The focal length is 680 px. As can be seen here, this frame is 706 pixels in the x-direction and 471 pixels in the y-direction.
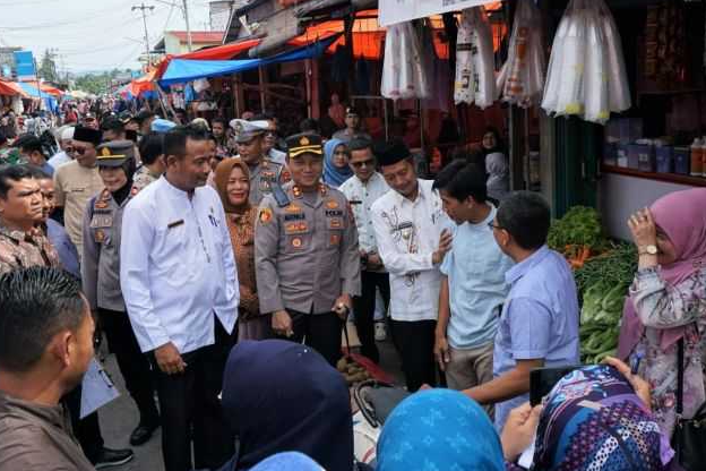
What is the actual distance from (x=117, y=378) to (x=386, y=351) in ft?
7.63

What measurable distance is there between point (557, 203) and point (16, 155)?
5.51 m

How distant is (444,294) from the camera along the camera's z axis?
3.76m

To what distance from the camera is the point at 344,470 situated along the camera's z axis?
1.67 meters

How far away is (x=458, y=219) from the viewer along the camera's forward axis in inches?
135

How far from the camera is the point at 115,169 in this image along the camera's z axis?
15.9 ft

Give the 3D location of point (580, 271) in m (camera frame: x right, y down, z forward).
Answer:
(1.61, 0.25, 4.71)

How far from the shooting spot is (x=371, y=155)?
5038 mm

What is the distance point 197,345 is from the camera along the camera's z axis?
360 centimetres

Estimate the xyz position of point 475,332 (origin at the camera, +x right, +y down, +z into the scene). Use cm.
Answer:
(63, 50, 347)

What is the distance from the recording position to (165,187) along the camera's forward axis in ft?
11.5

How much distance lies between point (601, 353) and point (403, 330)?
4.10 ft

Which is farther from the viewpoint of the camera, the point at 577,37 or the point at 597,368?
the point at 577,37

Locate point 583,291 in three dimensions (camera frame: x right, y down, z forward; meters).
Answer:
(1.58, 0.38, 4.57)

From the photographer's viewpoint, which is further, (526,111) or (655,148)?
(526,111)

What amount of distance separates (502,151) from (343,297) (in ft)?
11.8

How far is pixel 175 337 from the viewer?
3.50 m

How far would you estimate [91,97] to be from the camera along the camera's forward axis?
250ft

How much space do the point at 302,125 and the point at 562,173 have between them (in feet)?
11.8

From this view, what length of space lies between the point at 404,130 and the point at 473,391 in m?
6.72

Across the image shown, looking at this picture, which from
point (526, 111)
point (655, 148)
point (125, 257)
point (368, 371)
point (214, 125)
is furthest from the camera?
point (214, 125)

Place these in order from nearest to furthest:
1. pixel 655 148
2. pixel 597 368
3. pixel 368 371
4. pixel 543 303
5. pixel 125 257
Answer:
pixel 597 368
pixel 543 303
pixel 125 257
pixel 368 371
pixel 655 148

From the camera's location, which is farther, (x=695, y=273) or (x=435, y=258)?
(x=435, y=258)
